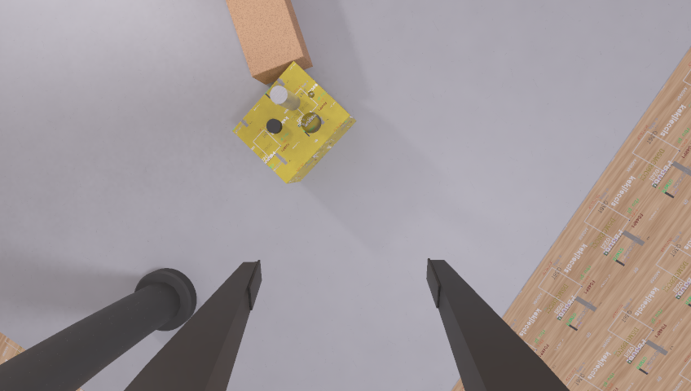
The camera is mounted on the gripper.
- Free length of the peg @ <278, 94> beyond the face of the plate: 6.0 cm
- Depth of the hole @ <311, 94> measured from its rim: 1.0 cm
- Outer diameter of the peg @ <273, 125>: 1.8 cm
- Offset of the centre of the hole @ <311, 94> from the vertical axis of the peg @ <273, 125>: 5.9 cm
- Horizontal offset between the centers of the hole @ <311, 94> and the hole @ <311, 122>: 3.4 cm
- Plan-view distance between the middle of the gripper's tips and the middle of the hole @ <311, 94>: 15.2 cm
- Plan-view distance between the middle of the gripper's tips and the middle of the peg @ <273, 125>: 16.0 cm
